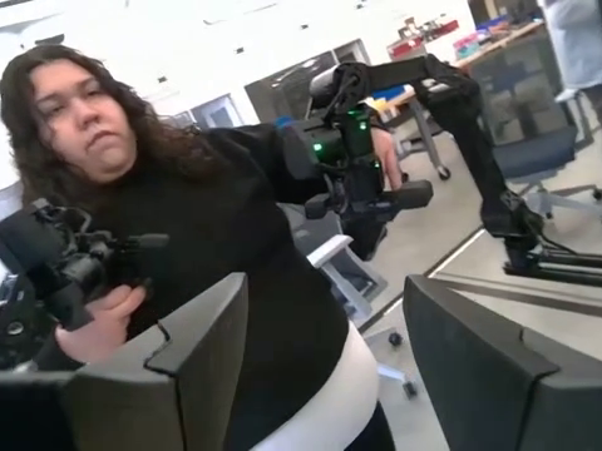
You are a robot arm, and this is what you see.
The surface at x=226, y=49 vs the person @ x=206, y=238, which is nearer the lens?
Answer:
person @ x=206, y=238
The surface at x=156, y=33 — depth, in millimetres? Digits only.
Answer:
4108
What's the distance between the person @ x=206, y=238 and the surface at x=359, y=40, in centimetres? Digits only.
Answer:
538.5
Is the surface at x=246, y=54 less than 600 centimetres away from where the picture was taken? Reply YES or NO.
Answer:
YES
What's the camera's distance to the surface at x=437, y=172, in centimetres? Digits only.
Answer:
436.3
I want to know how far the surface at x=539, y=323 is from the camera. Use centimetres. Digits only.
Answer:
185.5
